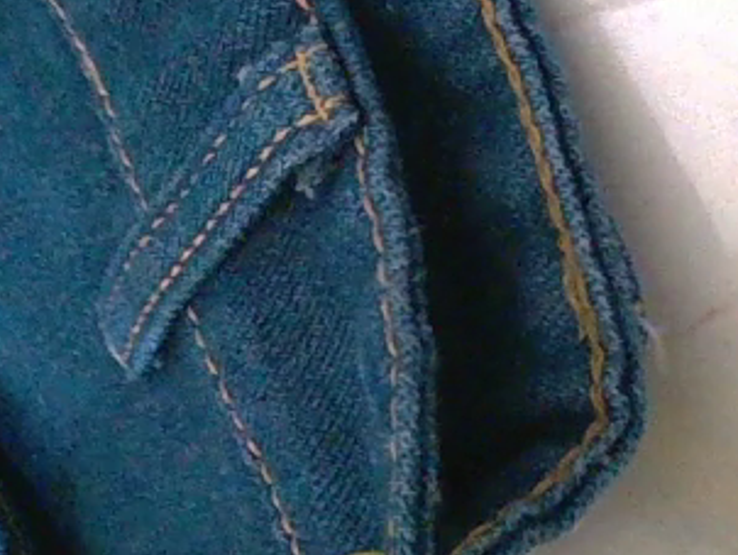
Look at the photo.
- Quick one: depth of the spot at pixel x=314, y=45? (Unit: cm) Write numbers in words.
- Ten centimetres
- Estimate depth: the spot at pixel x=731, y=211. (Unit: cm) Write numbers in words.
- Nine centimetres
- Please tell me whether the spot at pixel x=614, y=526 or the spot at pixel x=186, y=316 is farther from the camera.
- The spot at pixel x=186, y=316
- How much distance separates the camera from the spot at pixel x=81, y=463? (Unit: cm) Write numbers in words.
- Fifteen centimetres
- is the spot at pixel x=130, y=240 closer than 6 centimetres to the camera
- No
